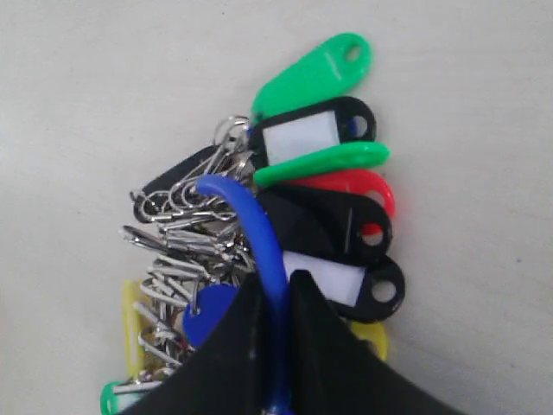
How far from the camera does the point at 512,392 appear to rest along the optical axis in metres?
0.104

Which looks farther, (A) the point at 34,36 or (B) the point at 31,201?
(A) the point at 34,36

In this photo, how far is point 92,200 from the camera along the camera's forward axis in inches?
10.22

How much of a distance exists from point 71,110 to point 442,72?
0.859 feet

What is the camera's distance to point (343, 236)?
0.399ft

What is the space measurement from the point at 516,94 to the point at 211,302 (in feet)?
0.371

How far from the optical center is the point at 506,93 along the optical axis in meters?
0.117

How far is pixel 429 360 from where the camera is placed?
11.8 centimetres

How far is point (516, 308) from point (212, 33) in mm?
175

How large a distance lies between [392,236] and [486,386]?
4.5 centimetres

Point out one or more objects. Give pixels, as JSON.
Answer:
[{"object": "big ring", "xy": [246, 212]}]

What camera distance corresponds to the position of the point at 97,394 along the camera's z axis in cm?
21.8

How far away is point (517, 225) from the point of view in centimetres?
11.0

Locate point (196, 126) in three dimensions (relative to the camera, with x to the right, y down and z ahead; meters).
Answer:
(-0.038, -0.030, 0.206)

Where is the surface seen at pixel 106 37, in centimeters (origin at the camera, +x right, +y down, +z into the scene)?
(-11.3, -10.2, 28.8)

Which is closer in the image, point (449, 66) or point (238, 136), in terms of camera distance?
point (449, 66)

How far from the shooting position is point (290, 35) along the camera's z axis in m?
0.175

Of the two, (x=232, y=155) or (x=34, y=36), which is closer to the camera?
(x=232, y=155)
